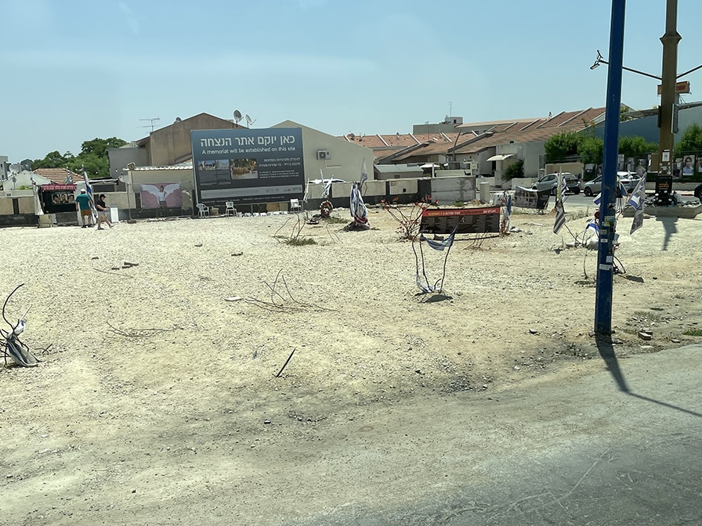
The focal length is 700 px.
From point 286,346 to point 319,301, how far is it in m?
3.01

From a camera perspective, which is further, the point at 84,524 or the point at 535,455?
the point at 535,455

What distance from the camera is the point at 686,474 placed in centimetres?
523

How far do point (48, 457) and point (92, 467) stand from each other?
52 centimetres

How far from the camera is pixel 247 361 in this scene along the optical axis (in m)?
8.53

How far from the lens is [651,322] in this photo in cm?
1027

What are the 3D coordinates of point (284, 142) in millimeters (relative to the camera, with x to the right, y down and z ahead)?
(-3841, -6941, 41066)

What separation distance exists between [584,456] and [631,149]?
49.4 m

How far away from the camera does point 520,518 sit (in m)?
4.59

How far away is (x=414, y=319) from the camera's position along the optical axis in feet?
34.4

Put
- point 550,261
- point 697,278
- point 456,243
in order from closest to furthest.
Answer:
1. point 697,278
2. point 550,261
3. point 456,243

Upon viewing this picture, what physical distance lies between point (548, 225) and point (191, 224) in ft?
47.5

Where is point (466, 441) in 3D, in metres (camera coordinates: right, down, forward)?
(1.00, 1.55, 6.07)

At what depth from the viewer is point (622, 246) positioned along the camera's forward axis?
1768 cm

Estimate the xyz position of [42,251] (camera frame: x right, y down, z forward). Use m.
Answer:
(-8.24, -0.30, 18.72)

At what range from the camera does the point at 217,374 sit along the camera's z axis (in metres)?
8.10

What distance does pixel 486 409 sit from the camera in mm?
6899

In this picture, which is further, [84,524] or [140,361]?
[140,361]

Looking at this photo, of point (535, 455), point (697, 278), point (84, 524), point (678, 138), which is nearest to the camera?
point (84, 524)

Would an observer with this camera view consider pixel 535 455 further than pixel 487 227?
No

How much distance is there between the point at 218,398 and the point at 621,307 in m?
6.82

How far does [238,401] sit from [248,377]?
0.71m

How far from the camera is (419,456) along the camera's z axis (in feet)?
18.9
